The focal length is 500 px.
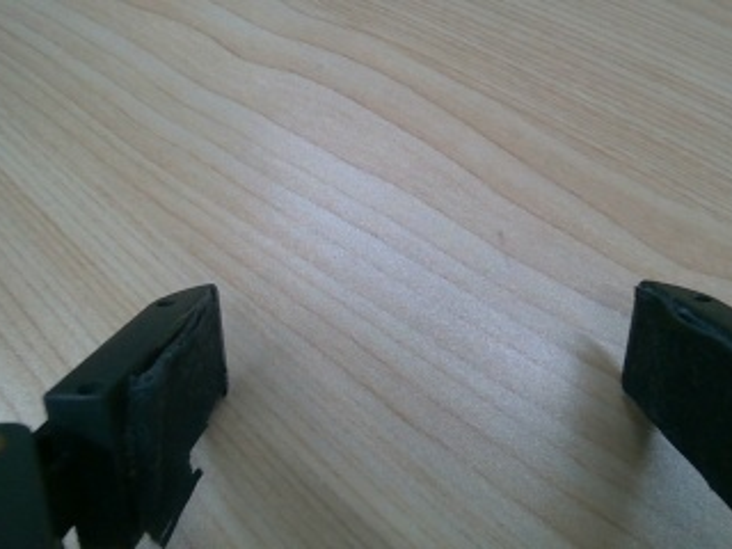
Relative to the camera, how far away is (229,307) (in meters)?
0.11

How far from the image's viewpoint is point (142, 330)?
0.07 meters

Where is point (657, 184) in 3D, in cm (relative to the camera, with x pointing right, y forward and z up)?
(7.4, 12.4, 2.3)

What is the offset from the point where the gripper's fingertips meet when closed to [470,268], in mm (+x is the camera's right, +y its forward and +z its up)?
(12, 1, 8)

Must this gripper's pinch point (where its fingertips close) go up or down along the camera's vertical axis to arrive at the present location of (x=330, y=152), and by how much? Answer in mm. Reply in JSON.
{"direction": "up", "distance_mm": 39}

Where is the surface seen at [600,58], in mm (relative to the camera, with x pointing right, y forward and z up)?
(71, 147, 65)

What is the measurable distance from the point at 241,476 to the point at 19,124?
0.12 meters

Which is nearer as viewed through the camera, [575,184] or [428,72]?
[575,184]

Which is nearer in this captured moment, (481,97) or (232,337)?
(232,337)

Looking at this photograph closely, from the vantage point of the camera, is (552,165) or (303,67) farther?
(303,67)

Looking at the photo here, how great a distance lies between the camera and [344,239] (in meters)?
0.12

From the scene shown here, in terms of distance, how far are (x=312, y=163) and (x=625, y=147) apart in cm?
8.3

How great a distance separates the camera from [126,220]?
0.12 metres

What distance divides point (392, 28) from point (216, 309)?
0.374 feet

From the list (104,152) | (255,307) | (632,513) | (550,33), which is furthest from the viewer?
(550,33)

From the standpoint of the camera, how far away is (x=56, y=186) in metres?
0.13

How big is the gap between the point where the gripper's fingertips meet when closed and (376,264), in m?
0.01

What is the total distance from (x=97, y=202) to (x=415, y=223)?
7.9 cm

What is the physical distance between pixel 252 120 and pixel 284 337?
0.07 meters

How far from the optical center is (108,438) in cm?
5.6

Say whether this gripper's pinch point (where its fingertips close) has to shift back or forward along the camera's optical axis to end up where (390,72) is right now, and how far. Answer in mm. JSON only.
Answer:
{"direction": "forward", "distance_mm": 34}

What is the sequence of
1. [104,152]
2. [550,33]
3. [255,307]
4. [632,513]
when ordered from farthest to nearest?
1. [550,33]
2. [104,152]
3. [255,307]
4. [632,513]

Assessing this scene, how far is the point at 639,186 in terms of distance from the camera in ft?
0.41

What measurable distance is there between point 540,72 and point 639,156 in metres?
0.04

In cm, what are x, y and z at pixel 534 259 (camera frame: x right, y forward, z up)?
(3.9, 11.4, 0.3)

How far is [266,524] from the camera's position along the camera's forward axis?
0.293ft

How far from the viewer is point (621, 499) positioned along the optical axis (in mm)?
89
